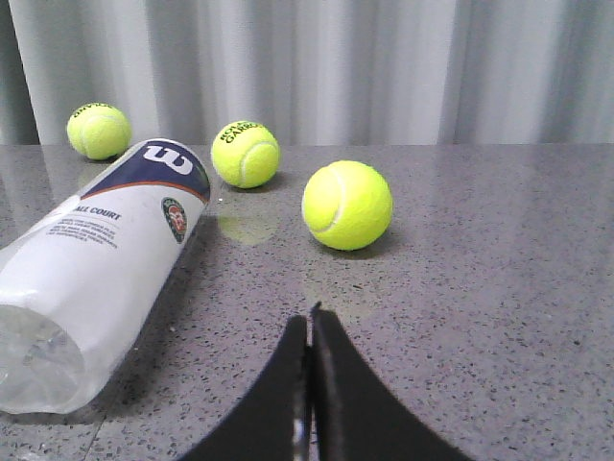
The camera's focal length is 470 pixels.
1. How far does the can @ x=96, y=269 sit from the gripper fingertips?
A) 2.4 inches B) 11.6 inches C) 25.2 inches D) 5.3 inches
D)
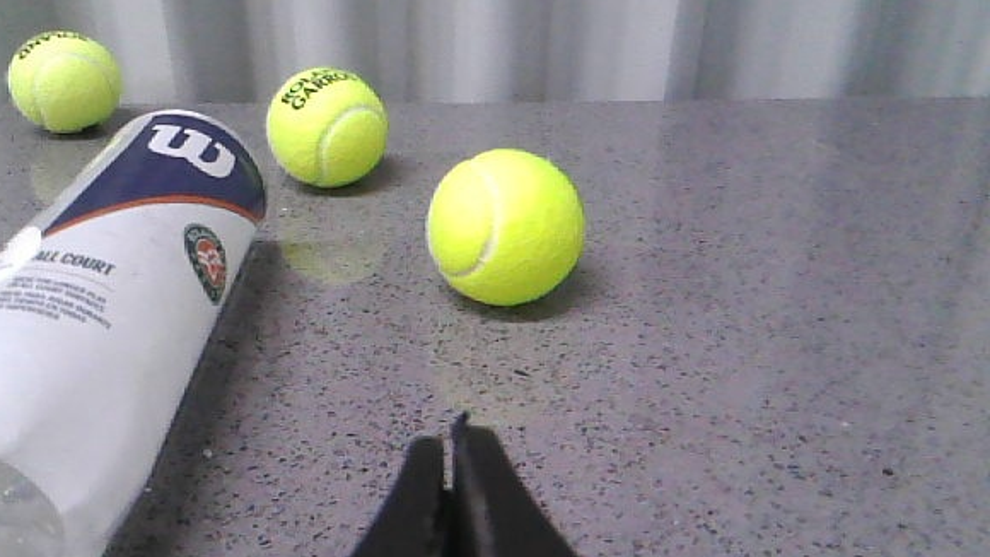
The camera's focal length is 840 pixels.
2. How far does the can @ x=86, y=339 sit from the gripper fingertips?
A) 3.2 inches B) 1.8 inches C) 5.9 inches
C)
